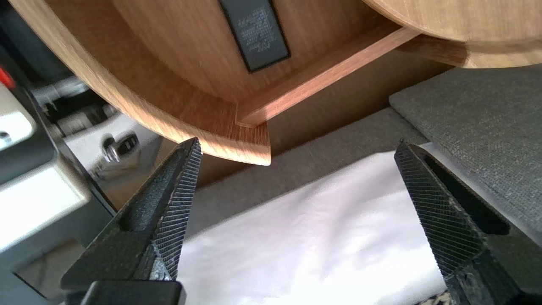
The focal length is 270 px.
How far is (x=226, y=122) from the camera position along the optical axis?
0.267 meters

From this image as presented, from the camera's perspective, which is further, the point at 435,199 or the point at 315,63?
the point at 315,63

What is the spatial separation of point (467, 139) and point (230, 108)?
0.417 m

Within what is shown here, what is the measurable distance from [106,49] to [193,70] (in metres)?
0.103

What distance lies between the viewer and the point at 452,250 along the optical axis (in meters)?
0.081

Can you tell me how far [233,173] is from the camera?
83.6cm

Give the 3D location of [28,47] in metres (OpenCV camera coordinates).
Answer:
(-0.500, -0.216, 0.557)

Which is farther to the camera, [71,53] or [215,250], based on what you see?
[215,250]

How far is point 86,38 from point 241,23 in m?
0.139

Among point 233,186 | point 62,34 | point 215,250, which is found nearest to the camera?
point 62,34

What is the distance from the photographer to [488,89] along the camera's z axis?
55.7 centimetres

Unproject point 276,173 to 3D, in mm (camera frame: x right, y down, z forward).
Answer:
(10, 51, 705)

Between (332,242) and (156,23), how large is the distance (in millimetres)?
397

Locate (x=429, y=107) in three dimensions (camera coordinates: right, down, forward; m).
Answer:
(0.348, -0.101, 0.602)

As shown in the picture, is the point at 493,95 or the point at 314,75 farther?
the point at 493,95

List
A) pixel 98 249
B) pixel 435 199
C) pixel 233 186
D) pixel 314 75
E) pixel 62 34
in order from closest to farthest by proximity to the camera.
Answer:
pixel 98 249
pixel 435 199
pixel 62 34
pixel 314 75
pixel 233 186

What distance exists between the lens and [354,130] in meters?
0.714

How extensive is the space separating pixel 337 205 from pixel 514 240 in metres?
0.458

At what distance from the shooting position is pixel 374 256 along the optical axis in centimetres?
38.8

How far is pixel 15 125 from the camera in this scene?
260 millimetres

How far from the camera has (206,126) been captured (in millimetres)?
243

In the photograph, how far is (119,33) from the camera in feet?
0.844

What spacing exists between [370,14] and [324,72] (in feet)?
0.344
